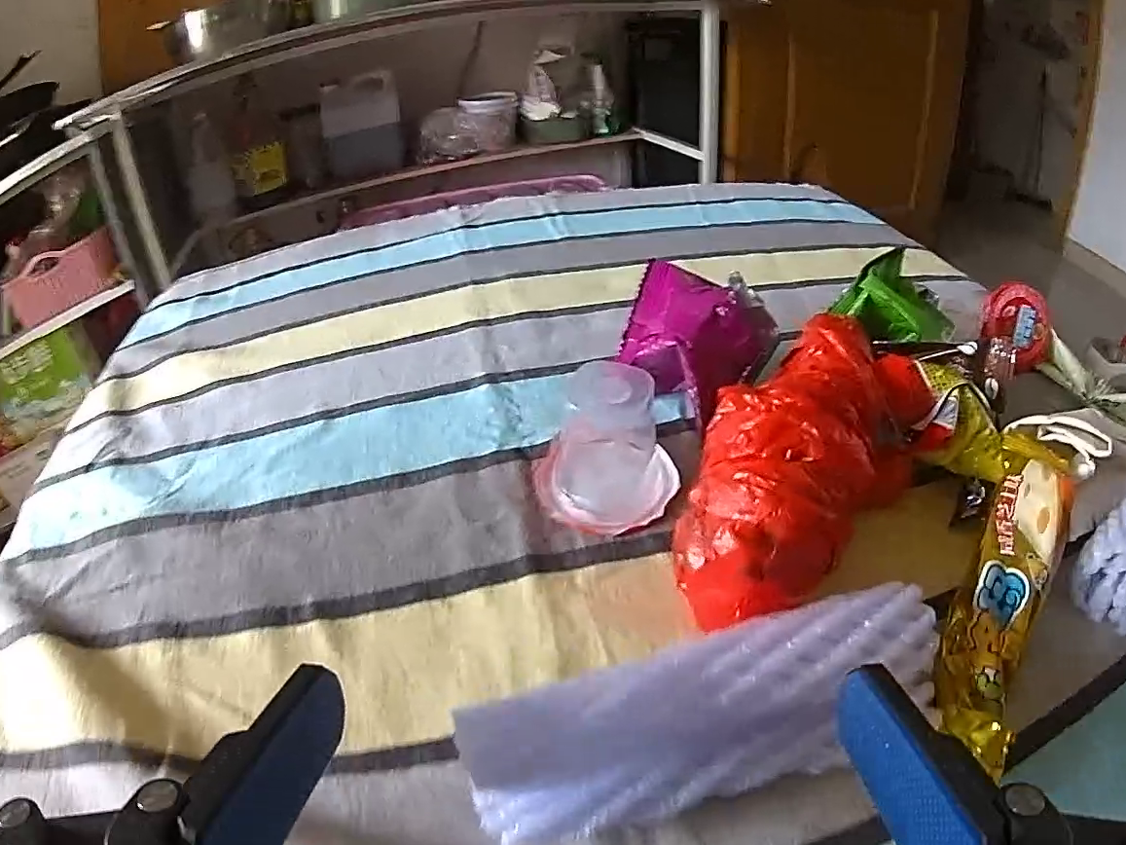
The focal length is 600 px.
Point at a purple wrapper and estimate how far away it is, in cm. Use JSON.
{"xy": [695, 334], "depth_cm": 19.9}
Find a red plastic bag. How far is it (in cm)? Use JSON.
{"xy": [792, 461], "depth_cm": 13.7}
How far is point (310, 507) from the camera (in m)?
0.197
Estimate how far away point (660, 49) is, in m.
1.081
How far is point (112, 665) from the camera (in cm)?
14.5
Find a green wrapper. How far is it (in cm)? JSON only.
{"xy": [885, 303], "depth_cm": 20.6}
